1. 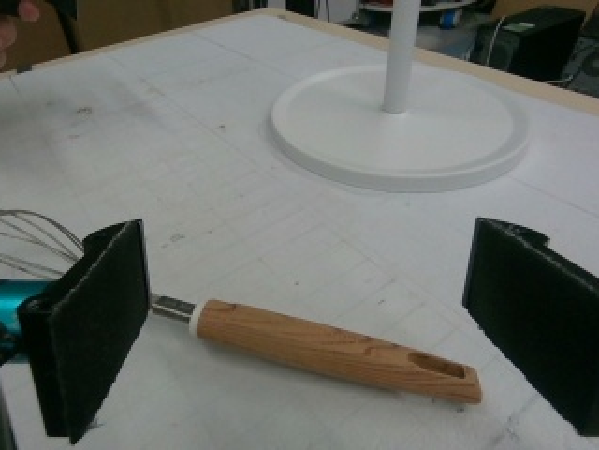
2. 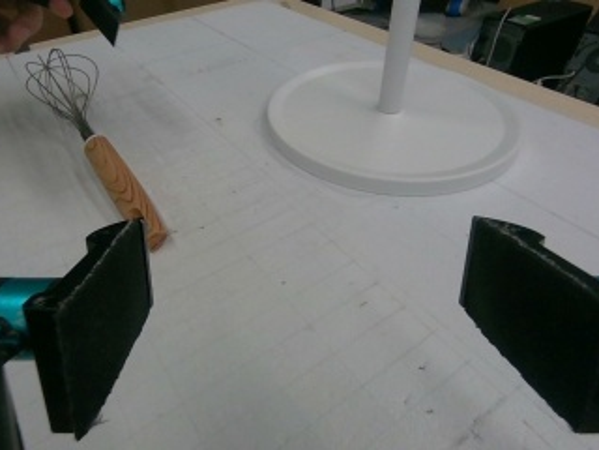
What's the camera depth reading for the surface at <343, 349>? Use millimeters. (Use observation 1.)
Roughly 167 millimetres.
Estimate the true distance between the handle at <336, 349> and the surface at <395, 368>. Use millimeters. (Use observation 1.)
Straight line: 24 millimetres.
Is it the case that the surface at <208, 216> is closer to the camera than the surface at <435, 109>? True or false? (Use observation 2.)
True.
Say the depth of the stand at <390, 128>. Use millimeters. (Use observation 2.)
Approximately 331 millimetres.
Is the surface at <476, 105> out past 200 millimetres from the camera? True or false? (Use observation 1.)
True.
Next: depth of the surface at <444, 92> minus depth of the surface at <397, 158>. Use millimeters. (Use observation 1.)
by 80 millimetres
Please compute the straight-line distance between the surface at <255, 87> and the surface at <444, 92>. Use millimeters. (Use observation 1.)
Straight line: 184 millimetres.
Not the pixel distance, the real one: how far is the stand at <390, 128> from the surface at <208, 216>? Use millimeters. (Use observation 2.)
163 millimetres or so.
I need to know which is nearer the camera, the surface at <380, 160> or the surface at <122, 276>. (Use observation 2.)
The closer one is the surface at <122, 276>.
